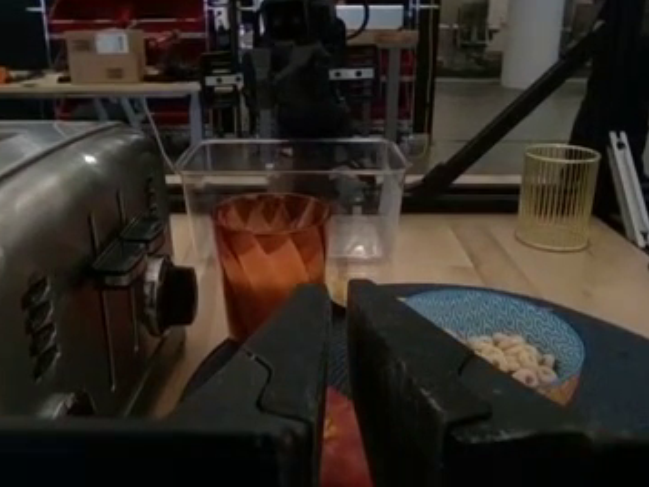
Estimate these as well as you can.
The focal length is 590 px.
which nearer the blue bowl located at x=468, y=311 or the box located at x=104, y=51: blue bowl
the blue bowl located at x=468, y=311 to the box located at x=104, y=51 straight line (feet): 9
